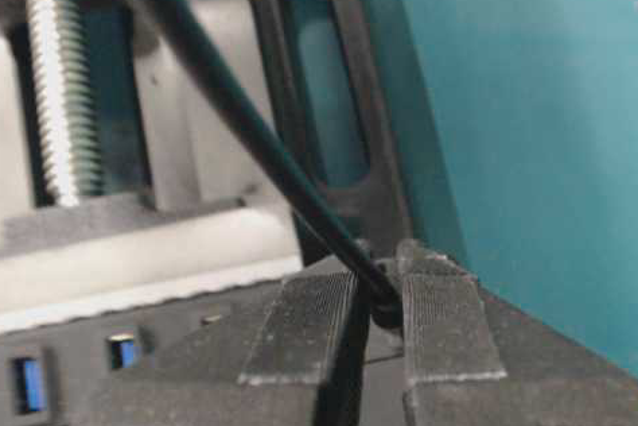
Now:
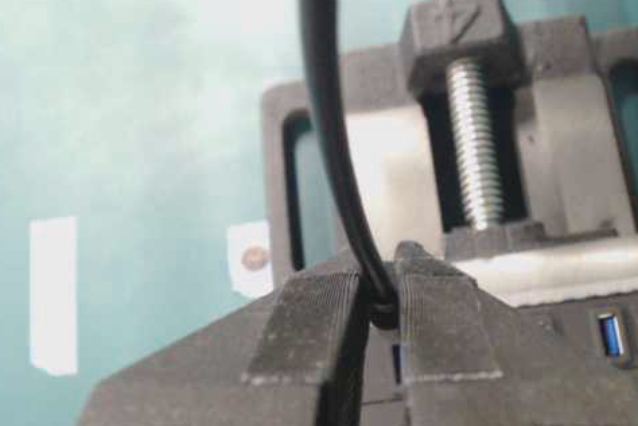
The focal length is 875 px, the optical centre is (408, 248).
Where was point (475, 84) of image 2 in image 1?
[65, 7]
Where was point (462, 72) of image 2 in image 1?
out of view
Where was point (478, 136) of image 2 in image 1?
[67, 79]
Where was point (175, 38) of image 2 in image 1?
out of view
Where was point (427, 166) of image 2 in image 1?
[13, 122]
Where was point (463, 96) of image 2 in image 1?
[47, 23]
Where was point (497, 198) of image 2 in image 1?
[91, 163]
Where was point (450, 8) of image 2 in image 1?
out of view
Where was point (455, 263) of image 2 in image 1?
[12, 258]
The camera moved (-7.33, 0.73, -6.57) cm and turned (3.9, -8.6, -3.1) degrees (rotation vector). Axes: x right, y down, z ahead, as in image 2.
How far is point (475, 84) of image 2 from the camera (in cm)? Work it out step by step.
Match in image 1: (65, 7)
Lens distortion: small
Without the rotation = (65, 7) rotated by (-3.9, 8.6, 3.1) degrees = (224, 66)
Parallax in x = 224 − 475 = -251 px
Pixels from centre = 224 − 408 = -184 px
Depth = (focal length × move right − pixels from centre × move ahead) / parallax = (875 × (-7.33) − (-184) × (-6.57)) / (-251) = (-6413.75 − 1208.88) / (-251) = -7622.63 / (-251) = 30.4 cm
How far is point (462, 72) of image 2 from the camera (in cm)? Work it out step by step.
Match in image 1: out of view, so can't triangulate
Depth ≈ 30.2 cm
